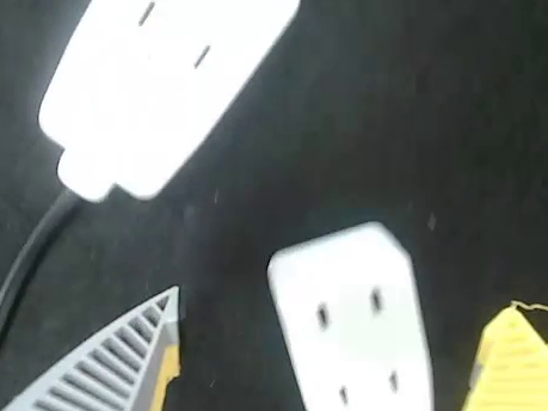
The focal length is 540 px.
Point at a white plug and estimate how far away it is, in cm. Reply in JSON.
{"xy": [183, 18], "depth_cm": 9.6}
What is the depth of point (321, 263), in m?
0.127
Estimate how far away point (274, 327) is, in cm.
14.0
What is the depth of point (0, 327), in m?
0.137
